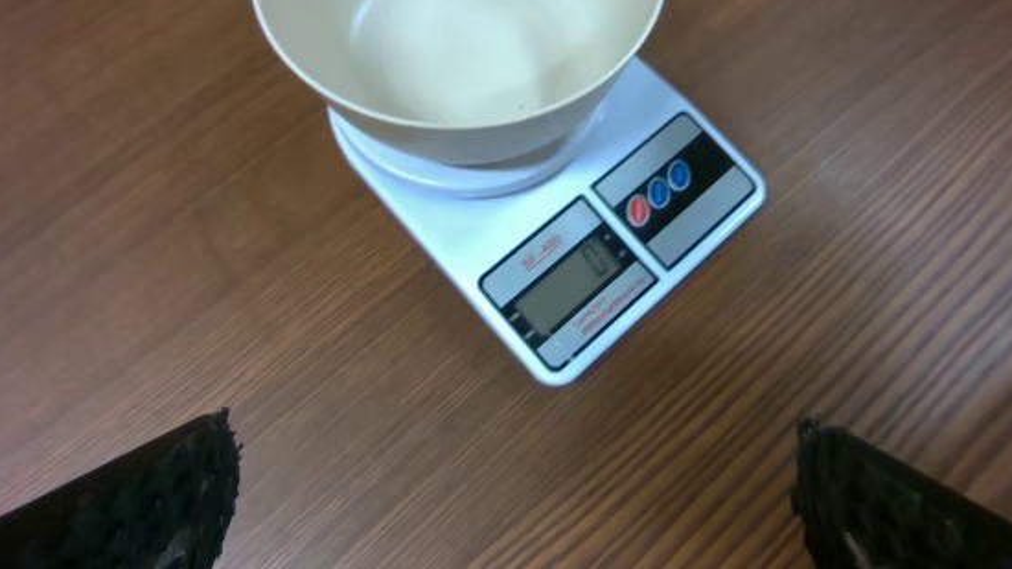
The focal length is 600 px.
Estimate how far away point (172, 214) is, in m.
0.309
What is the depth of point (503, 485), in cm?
26.7
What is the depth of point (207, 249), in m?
0.303
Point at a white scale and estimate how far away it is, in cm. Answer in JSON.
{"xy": [565, 234], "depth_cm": 28.5}
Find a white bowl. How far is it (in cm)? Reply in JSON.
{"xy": [459, 17], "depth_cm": 30.3}
